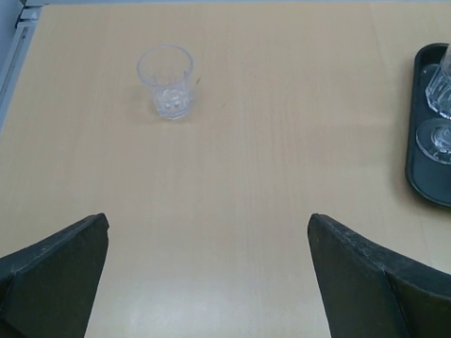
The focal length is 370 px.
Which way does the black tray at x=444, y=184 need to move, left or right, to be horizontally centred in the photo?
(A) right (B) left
(B)
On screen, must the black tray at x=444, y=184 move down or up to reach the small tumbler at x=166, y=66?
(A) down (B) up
(B)
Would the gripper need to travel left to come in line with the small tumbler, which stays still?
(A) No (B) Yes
(B)
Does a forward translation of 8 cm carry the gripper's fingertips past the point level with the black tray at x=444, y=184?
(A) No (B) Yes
(A)
